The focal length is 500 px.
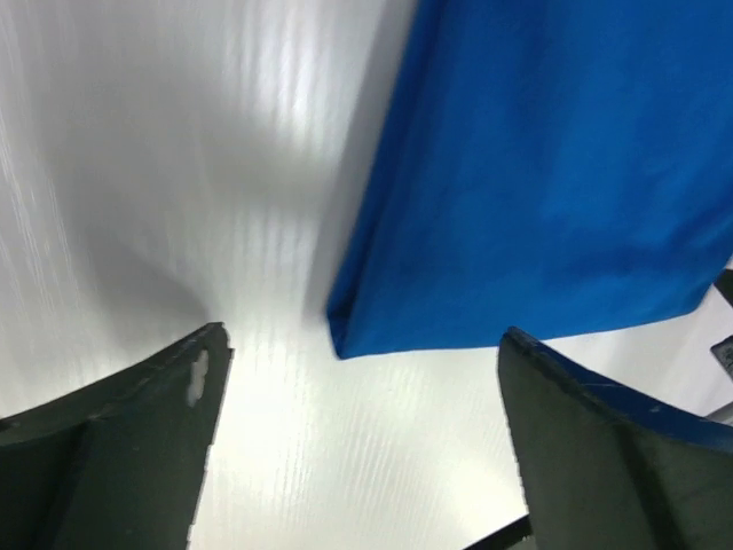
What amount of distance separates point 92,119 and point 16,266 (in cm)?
4.0

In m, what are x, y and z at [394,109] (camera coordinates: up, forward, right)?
(0.048, 0.144, 0.008)

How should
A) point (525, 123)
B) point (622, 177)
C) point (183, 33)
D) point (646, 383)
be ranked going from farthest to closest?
point (646, 383) > point (622, 177) > point (525, 123) > point (183, 33)

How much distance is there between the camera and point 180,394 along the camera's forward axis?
110 mm

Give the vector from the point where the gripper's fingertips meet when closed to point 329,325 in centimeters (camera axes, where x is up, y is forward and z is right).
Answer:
(0.1, 2.7, -1.1)

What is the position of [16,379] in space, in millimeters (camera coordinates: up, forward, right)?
(-28, 129, -93)

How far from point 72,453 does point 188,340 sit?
57mm

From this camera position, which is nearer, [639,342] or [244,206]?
[244,206]

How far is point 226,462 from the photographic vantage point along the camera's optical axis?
7.42 inches

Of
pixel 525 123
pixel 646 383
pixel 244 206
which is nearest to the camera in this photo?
pixel 244 206

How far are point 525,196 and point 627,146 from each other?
0.052m

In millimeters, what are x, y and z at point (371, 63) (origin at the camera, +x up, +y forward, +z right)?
(57, 134, 1)

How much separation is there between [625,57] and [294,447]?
19.2 cm

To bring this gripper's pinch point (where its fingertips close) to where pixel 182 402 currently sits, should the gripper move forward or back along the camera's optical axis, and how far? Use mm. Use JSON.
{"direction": "back", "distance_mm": 38}

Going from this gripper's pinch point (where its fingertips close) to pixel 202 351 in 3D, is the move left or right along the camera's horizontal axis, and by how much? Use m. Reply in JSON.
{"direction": "left", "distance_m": 0.039}

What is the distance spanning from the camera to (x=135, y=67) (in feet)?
0.350

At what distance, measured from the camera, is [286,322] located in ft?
0.548

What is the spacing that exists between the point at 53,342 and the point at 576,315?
21.4 centimetres

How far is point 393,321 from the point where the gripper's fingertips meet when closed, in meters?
0.035

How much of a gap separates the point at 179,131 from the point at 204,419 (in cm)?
7.3

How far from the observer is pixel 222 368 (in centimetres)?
14.5

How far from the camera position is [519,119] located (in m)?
0.162

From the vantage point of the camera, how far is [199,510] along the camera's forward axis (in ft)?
0.643

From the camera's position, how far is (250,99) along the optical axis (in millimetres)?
123

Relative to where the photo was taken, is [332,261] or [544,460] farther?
[332,261]

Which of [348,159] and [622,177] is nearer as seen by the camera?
[348,159]

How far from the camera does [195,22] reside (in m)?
0.108
